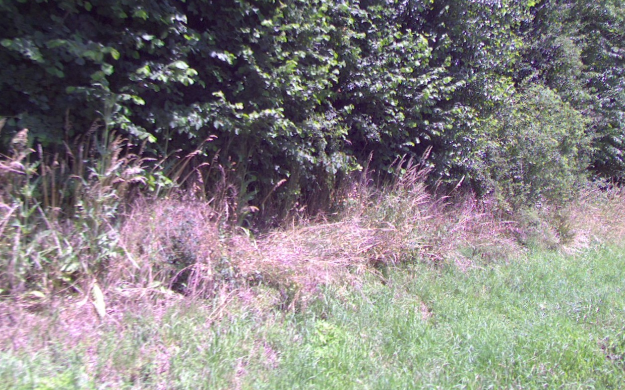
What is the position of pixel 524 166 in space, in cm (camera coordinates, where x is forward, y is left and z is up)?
(1048, -438, 56)

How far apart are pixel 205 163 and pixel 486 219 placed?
561cm

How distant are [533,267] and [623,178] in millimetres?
12853

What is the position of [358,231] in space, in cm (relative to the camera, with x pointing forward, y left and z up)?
(578, -53, -41)

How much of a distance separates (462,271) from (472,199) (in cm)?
246

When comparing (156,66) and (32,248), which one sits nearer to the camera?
(32,248)

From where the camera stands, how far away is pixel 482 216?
30.0ft

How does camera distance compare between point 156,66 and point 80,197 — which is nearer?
point 80,197

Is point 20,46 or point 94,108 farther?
point 94,108

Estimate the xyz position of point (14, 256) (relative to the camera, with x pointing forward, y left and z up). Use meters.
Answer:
(3.74, 2.33, -0.47)

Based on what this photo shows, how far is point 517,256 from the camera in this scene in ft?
27.8

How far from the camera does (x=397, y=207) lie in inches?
260

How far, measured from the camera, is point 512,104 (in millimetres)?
10228

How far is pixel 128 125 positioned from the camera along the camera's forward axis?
493 cm

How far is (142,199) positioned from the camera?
4900 mm

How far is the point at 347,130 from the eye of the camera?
6.77m

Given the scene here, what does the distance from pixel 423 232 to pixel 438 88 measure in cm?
207

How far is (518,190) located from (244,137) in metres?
6.68

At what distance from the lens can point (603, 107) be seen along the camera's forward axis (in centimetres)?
1483

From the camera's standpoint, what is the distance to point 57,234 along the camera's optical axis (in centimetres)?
426

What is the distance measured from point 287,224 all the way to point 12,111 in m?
3.50

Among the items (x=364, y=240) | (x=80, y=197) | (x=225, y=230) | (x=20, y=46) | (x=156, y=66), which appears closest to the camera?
(x=20, y=46)

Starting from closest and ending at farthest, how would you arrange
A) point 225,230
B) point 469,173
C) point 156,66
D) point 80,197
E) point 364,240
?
point 80,197 → point 156,66 → point 225,230 → point 364,240 → point 469,173
